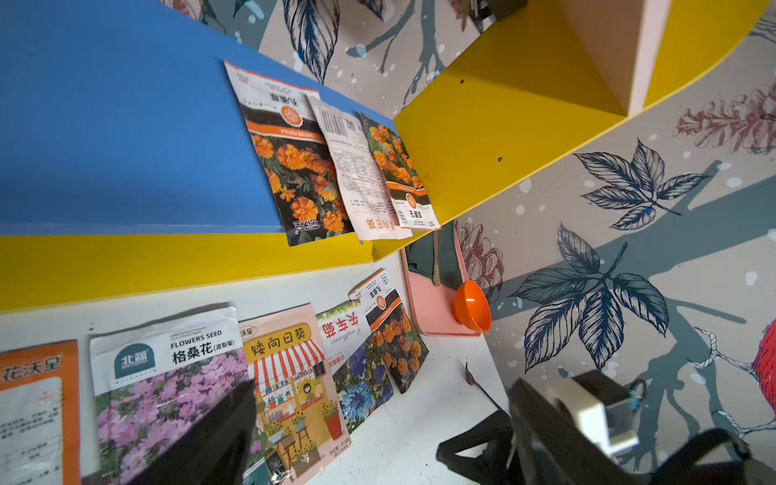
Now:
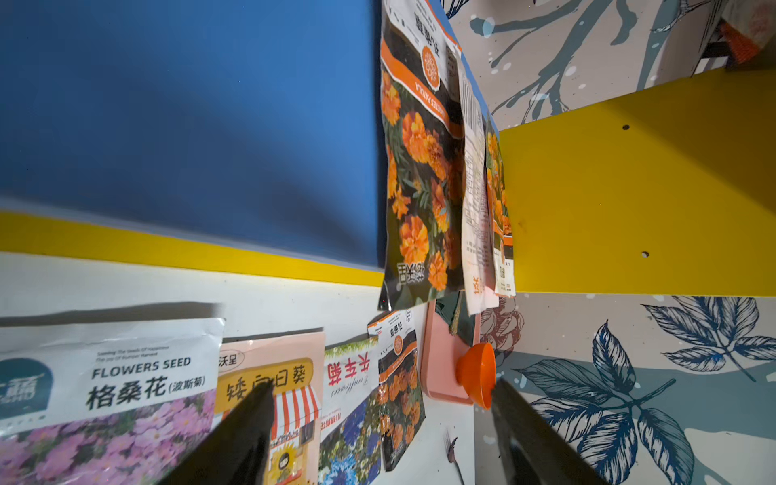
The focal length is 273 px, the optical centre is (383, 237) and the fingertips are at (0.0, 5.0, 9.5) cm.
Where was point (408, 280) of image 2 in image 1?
[305, 229]
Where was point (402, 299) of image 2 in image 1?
[300, 237]
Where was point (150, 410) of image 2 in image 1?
[207, 361]
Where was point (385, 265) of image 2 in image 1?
[283, 224]
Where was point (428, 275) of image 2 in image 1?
[323, 225]
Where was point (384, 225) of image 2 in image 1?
[276, 206]
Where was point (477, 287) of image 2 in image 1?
[373, 225]
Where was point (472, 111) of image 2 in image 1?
[338, 123]
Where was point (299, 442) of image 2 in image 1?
[314, 376]
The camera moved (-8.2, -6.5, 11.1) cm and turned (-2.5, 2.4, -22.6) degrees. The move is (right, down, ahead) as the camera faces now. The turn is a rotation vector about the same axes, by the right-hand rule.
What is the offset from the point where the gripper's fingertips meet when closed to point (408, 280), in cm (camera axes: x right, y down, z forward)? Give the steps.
Match in image 1: (305, 229)
Lens distortion: small
Corrected for the turn = (305, 229) rotated by (2.5, -2.4, 22.6) degrees = (304, 185)
Disparity in x = 304 − 408 = -104 px
Pixels from centre = 304 − 383 = -79 px
Depth = (focal length × move right − pixels from centre × move ahead) / disparity = (273 × (-8.2) − (-79) × 11.1) / (-104) = (-2238.6 − (-876.9)) / (-104) = -1361.7 / (-104) = 13.1 cm
Right of the camera ≈ 1.2 cm
Down from the camera ≈ 1.9 cm
From the fingertips = (right, down, depth) − fingertips = (1.2, 1.9, 13.1) − (0.0, 5.0, 9.5) = (1.2, -3.1, 3.6) cm
Between the fingers? no
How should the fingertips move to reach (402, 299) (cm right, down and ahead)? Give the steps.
Match in image 1: (300, 237)
Lens distortion: small
Corrected for the turn = (300, 237) rotated by (2.5, -2.4, 22.6) degrees = (296, 191)
Disparity in y = 191 − 299 = -108 px
Pixels from centre = 191 − 237 = -46 px
Depth = (focal length × move down − pixels from centre × move ahead) / disparity = (273 × (-6.5) − (-46) × 11.1) / (-108) = (-1774.5 − (-510.6)) / (-108) = -1263.9 / (-108) = 11.7 cm
Right of the camera ≈ 0.8 cm
Down from the camera ≈ 2.5 cm
From the fingertips = (right, down, depth) − fingertips = (0.8, 2.5, 11.7) − (0.0, 5.0, 9.5) = (0.8, -2.5, 2.2) cm
Between the fingers? no
